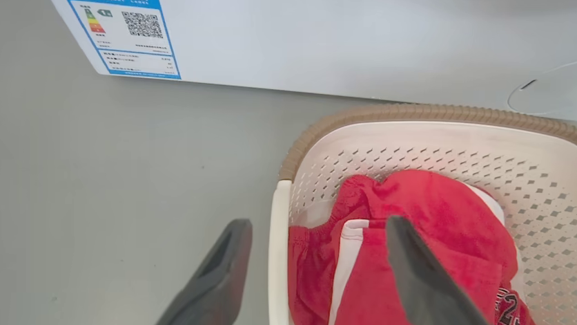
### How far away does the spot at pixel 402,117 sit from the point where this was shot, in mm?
Looks like 291 mm.

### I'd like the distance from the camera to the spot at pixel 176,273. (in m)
That's 0.319 m.

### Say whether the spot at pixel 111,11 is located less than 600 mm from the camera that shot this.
yes

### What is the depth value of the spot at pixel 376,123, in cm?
The spot at pixel 376,123 sits about 29.1 cm away.

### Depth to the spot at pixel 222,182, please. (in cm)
The spot at pixel 222,182 sits about 36.0 cm away.

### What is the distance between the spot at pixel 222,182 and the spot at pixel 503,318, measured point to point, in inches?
Close to 12.7 in.

